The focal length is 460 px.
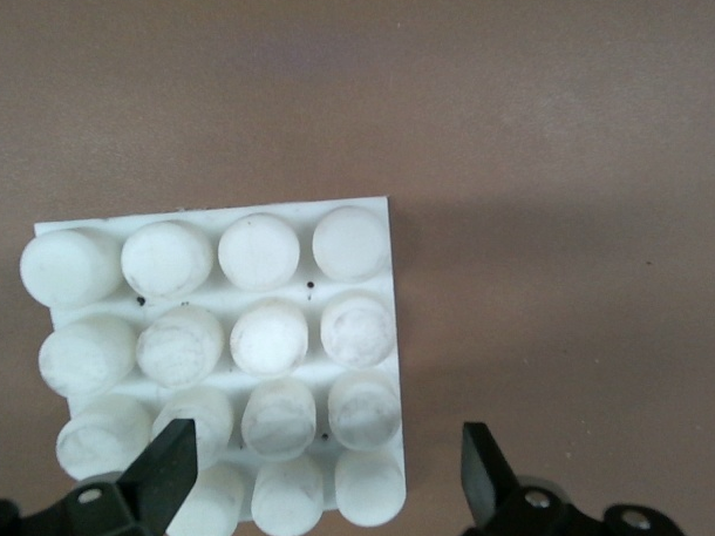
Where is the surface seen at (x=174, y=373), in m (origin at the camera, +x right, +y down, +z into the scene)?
(-0.064, 0.037, 0.159)

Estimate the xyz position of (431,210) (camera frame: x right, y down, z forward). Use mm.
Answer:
(30, -23, 180)

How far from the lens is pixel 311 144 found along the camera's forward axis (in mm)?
172

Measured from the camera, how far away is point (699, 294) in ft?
0.644

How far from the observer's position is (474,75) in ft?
0.568

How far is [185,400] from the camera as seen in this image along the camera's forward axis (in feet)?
0.568

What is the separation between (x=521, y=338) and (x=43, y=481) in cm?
20.4

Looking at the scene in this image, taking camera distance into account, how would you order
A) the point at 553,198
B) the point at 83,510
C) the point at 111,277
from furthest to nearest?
1. the point at 553,198
2. the point at 111,277
3. the point at 83,510

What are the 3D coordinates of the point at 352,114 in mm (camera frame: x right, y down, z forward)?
(-2, -58, 171)

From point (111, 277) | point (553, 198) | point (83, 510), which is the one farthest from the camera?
point (553, 198)

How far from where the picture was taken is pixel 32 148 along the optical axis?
16.3cm

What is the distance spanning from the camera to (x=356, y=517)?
175mm

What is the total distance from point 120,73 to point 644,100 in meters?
0.202

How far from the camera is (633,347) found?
0.646 ft

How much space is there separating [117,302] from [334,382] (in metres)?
0.089

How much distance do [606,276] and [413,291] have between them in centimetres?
8.4

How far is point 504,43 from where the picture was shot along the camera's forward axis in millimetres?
172

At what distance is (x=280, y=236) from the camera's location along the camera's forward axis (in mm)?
157

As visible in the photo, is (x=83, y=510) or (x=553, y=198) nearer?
(x=83, y=510)

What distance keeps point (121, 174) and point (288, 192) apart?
0.062 m

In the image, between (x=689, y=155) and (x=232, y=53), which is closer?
(x=232, y=53)

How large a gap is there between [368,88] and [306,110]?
0.082 feet

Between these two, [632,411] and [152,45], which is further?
[632,411]
